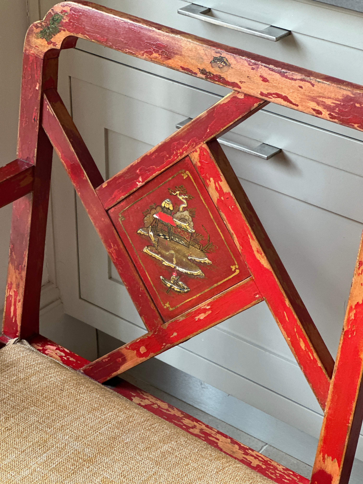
Question: Say whether the diamond-shaped splat panel at (178,241) is located less than 200 centimeters from the camera that shot this. Yes or no?
Answer: yes

Question: So how far away from us is pixel (272,285) in this picture? A rough figure will do.
Answer: 97 centimeters

Question: Checking: how far is the drawer pull handle at (203,16) from the diamond-shaped splat panel at (178,241)? A rough figure will do.
Answer: 34 centimeters

Question: Does the drawer pull handle at (203,16) or pixel (136,144) sit farther from the camera?
Answer: pixel (136,144)

Question: Tell me if pixel (210,31) is beyond 50 centimeters from the camera. Yes or no?
Answer: yes

Question: How much distance lies between pixel (272,285) and pixel (136,144), point to point? A rough figure will do.
Answer: 50 centimeters

Question: Give me the depth of pixel (126,201). A rough figure will do.
Answer: 107 centimeters

